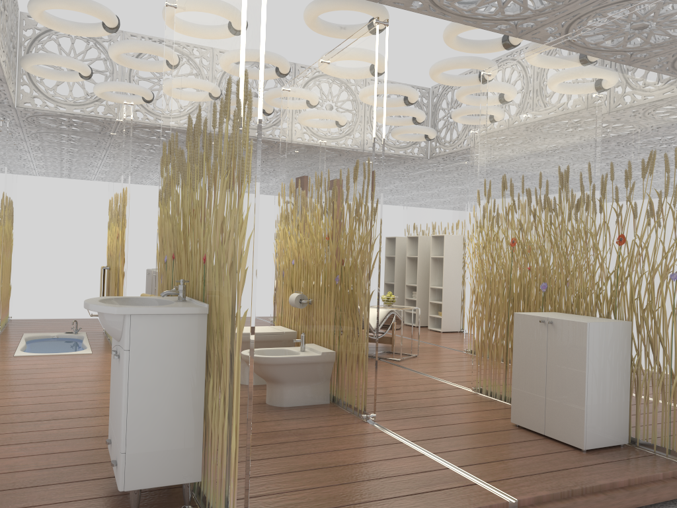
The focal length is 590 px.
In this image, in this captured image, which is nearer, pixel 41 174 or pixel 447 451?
pixel 447 451

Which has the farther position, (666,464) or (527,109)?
(527,109)

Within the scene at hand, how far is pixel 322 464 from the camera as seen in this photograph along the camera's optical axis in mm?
2946

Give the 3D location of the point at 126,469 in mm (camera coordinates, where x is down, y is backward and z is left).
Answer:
(816, -2224, 804)

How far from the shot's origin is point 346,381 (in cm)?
400

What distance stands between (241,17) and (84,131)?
7437mm

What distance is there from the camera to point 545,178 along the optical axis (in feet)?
13.4

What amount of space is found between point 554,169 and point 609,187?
0.49 m

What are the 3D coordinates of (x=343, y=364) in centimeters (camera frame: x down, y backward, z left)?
(76, -405, -3)

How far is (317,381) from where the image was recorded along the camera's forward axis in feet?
13.7

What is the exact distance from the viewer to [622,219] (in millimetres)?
3520

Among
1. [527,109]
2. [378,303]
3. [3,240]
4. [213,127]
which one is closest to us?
[213,127]

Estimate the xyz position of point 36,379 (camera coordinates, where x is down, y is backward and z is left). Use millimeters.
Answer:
(1000, -4679, 2414)

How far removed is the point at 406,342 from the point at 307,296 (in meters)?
3.24

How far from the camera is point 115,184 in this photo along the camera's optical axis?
6731mm

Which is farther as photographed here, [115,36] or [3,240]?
[115,36]

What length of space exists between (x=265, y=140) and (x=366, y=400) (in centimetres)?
583

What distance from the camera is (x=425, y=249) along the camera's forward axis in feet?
31.1

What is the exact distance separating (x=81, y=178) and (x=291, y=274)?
36.1ft

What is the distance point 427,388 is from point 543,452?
161 cm

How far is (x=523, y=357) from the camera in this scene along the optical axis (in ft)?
12.2

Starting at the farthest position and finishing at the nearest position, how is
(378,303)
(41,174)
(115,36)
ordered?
1. (41,174)
2. (115,36)
3. (378,303)

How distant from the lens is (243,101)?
83.9 inches
